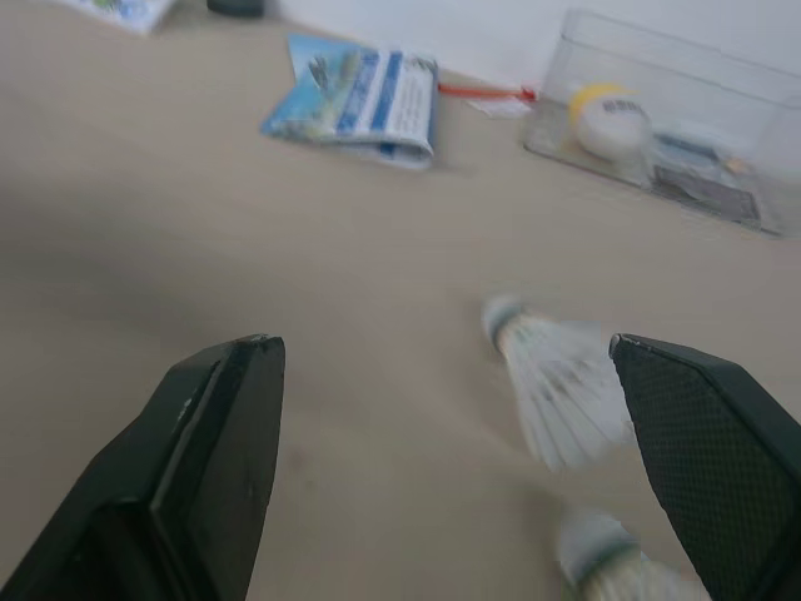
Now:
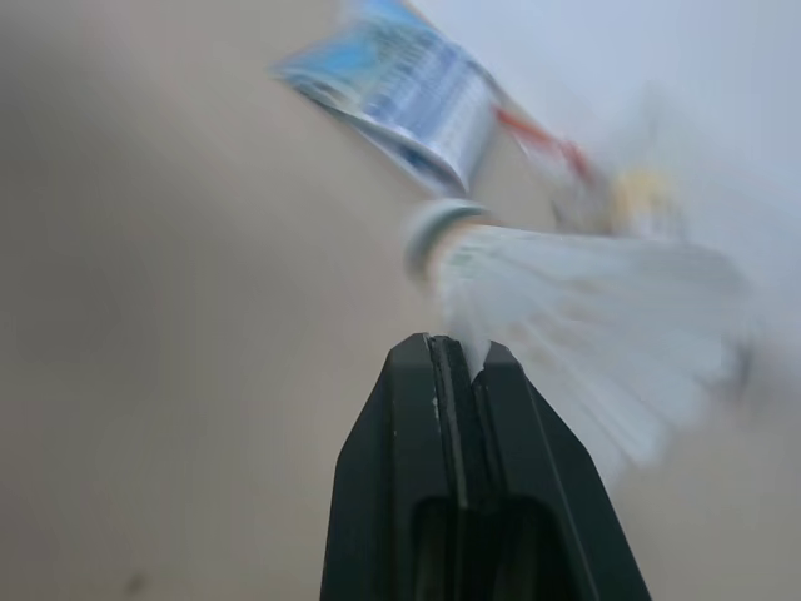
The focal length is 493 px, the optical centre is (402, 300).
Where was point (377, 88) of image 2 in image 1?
[342, 110]
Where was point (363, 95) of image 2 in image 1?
[333, 121]
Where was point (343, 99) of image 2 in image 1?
[318, 130]
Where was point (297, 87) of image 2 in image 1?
[281, 135]
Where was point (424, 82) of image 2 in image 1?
[378, 90]
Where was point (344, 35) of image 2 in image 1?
[301, 83]
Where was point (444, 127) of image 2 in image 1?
[407, 117]
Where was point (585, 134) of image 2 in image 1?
[532, 74]
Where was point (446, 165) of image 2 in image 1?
[418, 144]
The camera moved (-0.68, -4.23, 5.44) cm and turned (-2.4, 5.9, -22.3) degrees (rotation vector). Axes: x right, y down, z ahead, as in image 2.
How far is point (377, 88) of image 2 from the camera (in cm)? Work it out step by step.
In image 1: (342, 110)
Lens distortion: small
With the camera's turn undone = (342, 110) rotated by (2.4, -5.9, 22.3) degrees = (373, 66)
Parallax in y = 66 - 88 = -22 px
Pixels from centre = 66 - 300 = -234 px
Depth = (focal length * move down - pixels from centre * move ahead) / parallax = (493 * (-4.23) - (-234) * 5.44) / (-22) = (-2085.39 - (-1272.96)) / (-22) = -812.43 / (-22) = 36.9 cm
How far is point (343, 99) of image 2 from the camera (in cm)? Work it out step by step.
In image 1: (318, 130)
Lens distortion: small
With the camera's turn undone = (318, 130) rotated by (2.4, -5.9, 22.3) degrees = (342, 74)
Parallax in y = 74 - 99 = -25 px
Pixels from centre = 74 - 300 = -226 px
Depth = (focal length * move down - pixels from centre * move ahead) / parallax = (493 * (-4.23) - (-226) * 5.44) / (-25) = (-2085.39 - (-1229.44)) / (-25) = -855.95 / (-25) = 34.2 cm
